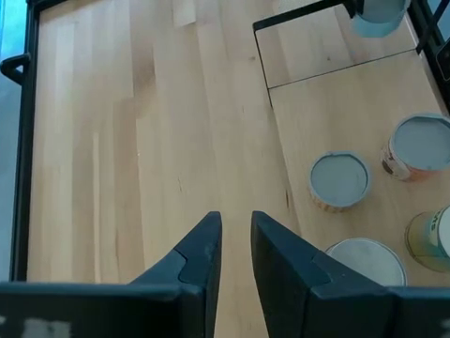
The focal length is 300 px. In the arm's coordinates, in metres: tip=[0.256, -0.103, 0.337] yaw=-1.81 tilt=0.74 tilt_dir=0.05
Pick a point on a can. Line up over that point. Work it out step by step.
Can: at (423, 149)
Spot straight below the gripper: (277, 269)
Error right in the image ≈ 0.164 m
Error up in the image ≈ 0.111 m
Image right, in the arm's axes = (cos(yaw), sin(yaw)) = (cos(-1.81), sin(-1.81)) = (-0.237, -0.972)
Image up, in the arm's axes = (-sin(yaw), cos(yaw)) = (0.972, -0.237)
Move = error right · image right + error up · image up = 0.164 · (-0.237, -0.972) + 0.111 · (0.972, -0.237) = (0.069, -0.186) m
New position = tip + move = (0.256, -0.103) + (0.069, -0.186) = (0.325, -0.289) m
Distance to move = √(0.069² + (-0.186)²) = 0.198 m
Lined up before the move (within 0.02 m)? 0.198 ≥ 0.02, so no
